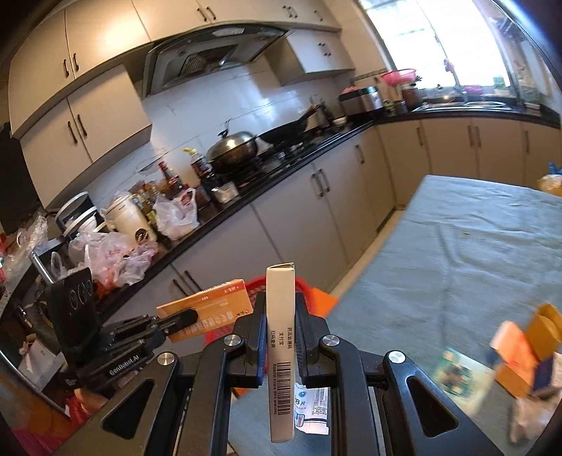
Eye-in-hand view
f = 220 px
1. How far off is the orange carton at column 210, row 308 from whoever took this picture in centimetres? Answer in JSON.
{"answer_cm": 21.1}
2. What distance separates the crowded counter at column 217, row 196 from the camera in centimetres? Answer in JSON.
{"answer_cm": 84.9}
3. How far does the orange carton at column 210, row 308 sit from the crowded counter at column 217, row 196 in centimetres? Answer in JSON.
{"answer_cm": 70.9}
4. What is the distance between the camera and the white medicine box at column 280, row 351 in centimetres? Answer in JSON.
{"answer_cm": 9.7}
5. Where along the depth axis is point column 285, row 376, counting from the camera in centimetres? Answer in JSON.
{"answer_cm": 9.5}
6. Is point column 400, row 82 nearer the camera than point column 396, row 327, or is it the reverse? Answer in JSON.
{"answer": "point column 396, row 327"}
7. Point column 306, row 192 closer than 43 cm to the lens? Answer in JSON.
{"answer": false}
